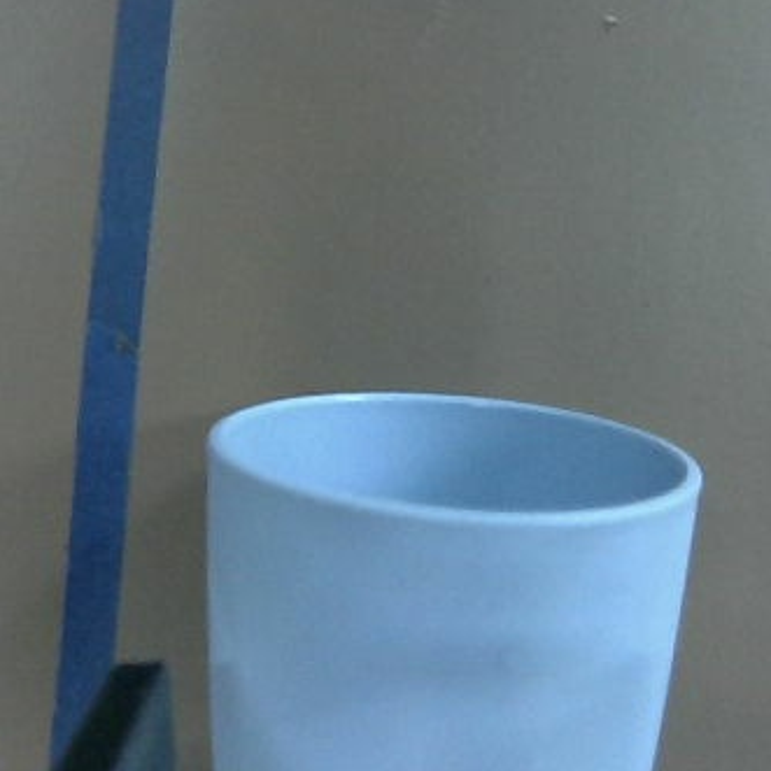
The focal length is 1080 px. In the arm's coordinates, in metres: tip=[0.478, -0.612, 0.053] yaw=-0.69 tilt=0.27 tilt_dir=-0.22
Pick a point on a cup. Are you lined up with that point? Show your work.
Cup: at (450, 574)
Where the gripper would land: (493, 682)
Offset right in the picture ≈ -0.009 m
Offset up in the picture ≈ 0.019 m
Picture right, in the arm's axes = (cos(yaw), sin(yaw)) = (cos(-0.69), sin(-0.69)) = (0.771, -0.637)
Picture up, in the arm's axes = (-sin(yaw), cos(yaw)) = (0.637, 0.771)
Move = offset right · picture right + offset up · picture up = -0.009 · (0.771, -0.637) + 0.019 · (0.637, 0.771) = (0.005, 0.020) m
Target = tip + move = (0.478, -0.612) + (0.005, 0.020) = (0.483, -0.592) m
Distance to move = √(0.005² + 0.020²) = 0.021 m
Lined up (within 0.02 m)? 0.021 ≥ 0.02, so no
